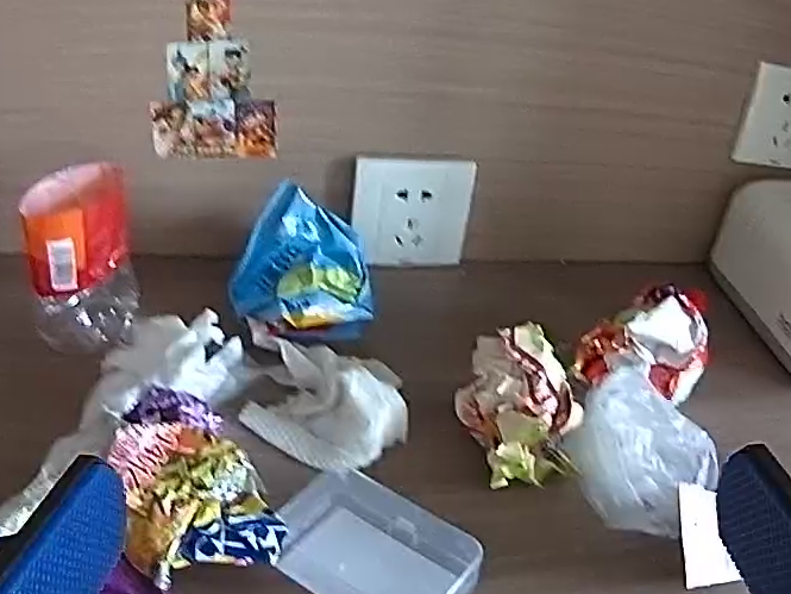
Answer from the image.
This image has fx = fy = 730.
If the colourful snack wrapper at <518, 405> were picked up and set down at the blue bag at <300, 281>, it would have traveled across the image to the left.
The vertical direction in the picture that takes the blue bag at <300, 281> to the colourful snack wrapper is down.
